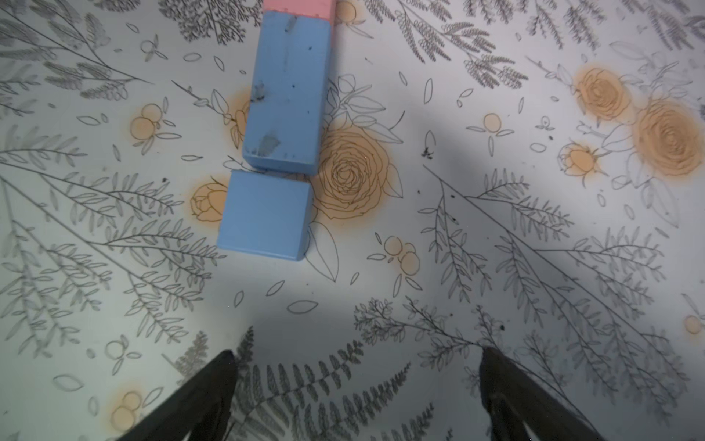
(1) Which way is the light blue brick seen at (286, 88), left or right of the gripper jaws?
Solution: Left.
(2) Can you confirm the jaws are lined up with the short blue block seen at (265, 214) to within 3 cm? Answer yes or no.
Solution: No.
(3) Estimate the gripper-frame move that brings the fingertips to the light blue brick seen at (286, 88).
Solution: Left 0.030 m, then up 0.088 m, then forward 0.053 m.
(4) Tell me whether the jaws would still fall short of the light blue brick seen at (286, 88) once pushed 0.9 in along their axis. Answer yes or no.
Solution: Yes.
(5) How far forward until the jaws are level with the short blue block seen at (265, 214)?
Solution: Approx. 0.024 m.
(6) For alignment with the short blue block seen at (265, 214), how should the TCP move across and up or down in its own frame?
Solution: Left 0.036 m, then up 0.048 m.
